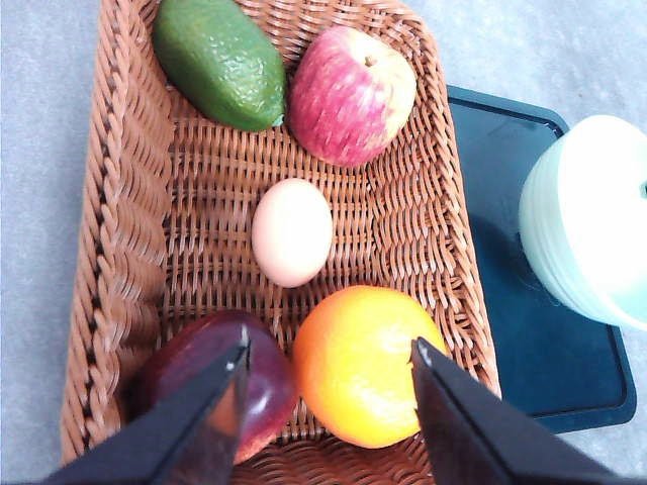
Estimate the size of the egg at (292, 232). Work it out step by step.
Actual span ≈ 6.0 cm
Opposite edges: (292, 178), (292, 287)
Span in the image = 287 - 178 = 109 px
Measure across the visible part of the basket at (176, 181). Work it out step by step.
Actual span ≈ 20.6 cm
Opposite edges: (80, 231), (459, 169)
Span in the image = √((459 - 80)² + (231 - 169)²) = 384 px
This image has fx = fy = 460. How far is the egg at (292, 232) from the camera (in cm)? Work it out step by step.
Depth = focal length × actual span / span in the image = 460 × 6.0 / 109 = 25.3 cm
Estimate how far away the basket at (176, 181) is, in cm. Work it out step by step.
Depth = focal length × actual span / span in the image = 460 × 20.6 / 384 = 24.7 cm
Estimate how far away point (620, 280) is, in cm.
33.7
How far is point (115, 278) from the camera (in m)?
0.183
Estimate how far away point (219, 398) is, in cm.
9.4
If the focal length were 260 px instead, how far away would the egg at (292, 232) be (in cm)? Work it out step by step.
Depth = focal length × actual span / span in the image = 260 × 6.0 / 109 = 14.3 cm
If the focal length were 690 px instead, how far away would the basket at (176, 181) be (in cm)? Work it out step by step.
Depth = focal length × actual span / span in the image = 690 × 20.6 / 384 = 37.0 cm
